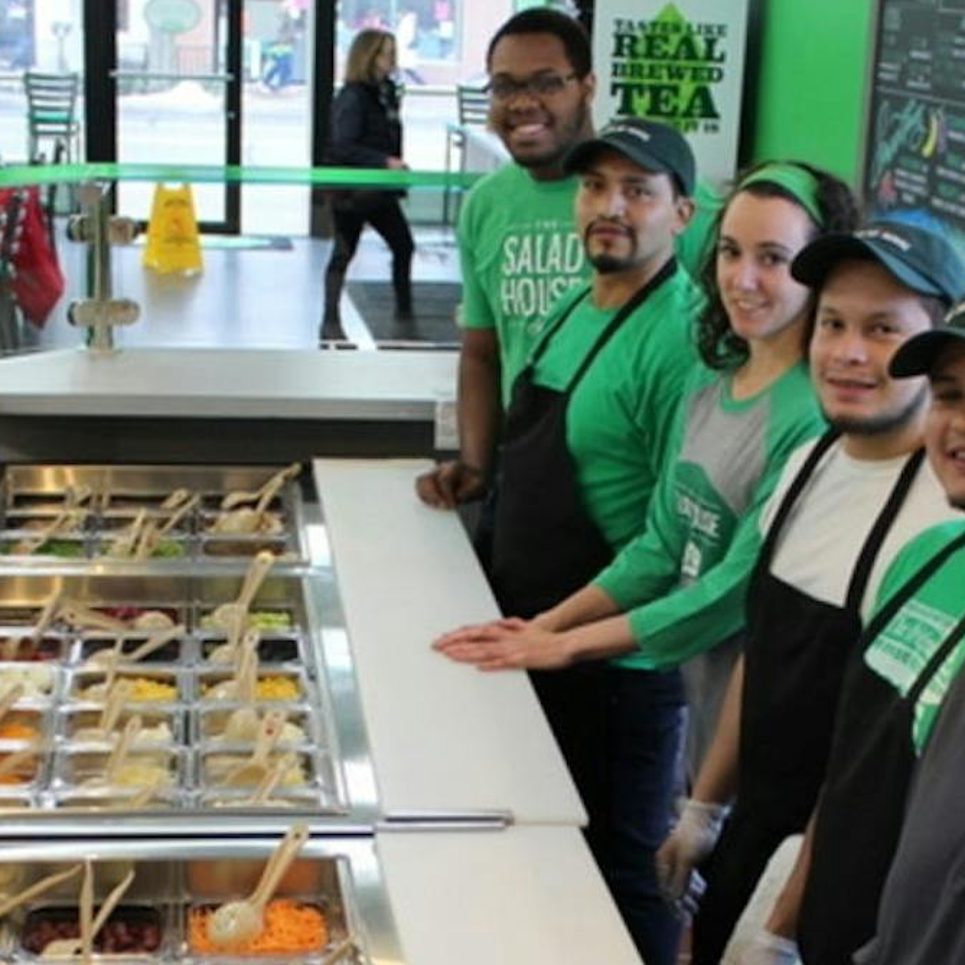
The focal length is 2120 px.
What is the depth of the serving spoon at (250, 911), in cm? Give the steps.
Edges: (308, 835), (209, 941)
Physical size across the view: about 19.1 cm
Size in pixels = sqrt((308 - 209)^2 + (941 - 835)^2) = 145 px
Distance from the camera = focal length * physical size / size in pixels = 2120 * 19.1 / 145 = 279.3 cm
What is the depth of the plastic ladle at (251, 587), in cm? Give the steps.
Edges: (277, 554), (217, 634)
Physical size across the view: about 18.2 cm
Size in pixels = sqrt((277 - 217)^2 + (634 - 554)^2) = 100 px
Distance from the camera = focal length * physical size / size in pixels = 2120 * 18.2 / 100 = 385.8 cm
